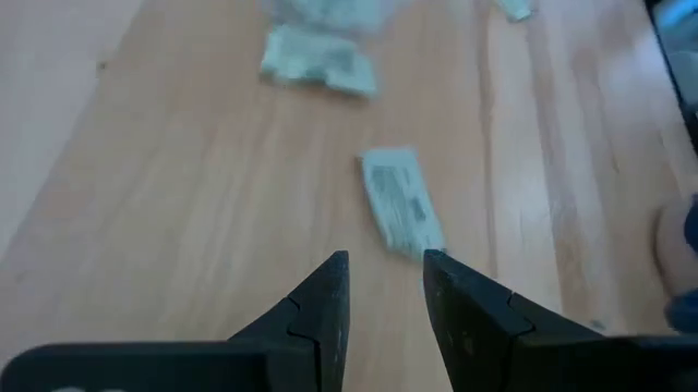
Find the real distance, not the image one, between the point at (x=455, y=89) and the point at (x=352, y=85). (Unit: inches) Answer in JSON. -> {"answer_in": 2.9}
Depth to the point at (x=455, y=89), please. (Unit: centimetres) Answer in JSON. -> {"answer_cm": 22.4}
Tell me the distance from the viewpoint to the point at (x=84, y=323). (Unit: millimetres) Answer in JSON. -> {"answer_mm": 111}
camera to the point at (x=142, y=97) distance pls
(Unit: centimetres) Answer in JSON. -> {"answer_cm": 14.5}
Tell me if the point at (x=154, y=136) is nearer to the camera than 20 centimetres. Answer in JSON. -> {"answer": true}
